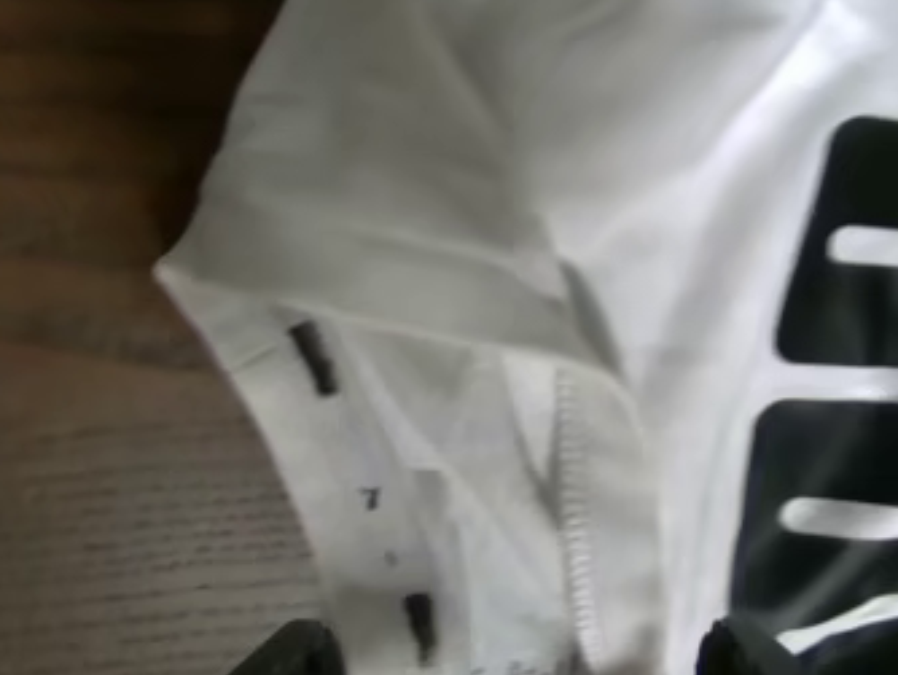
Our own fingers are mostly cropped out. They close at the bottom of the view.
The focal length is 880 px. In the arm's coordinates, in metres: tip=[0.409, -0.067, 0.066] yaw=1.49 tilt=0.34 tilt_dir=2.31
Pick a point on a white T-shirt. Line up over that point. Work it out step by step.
White T-shirt: pixel (767, 272)
Going straight down, the gripper lands at: (425, 456)
Gap right in the picture ≈ 0.068 m
Gap up in the picture ≈ 0.033 m
Picture right, in the arm's axes = (cos(yaw), sin(yaw)) = (cos(1.49), sin(1.49)) = (0.081, 0.997)
Picture up, in the arm's axes = (-sin(yaw), cos(yaw)) = (-0.997, 0.081)
Move = gap right * picture right + gap up * picture up = 0.068 * (0.081, 0.997) + 0.033 * (-0.997, 0.081) = (-0.027, 0.070) m
Target = tip + move = (0.409, -0.067) + (-0.027, 0.070) = (0.382, 0.003) m
Length of the move = sqrt((-0.027)^2 + 0.070^2) = 0.075 m
Lined up before moving (within 0.02 m)? 0.075 >= 0.02, so no
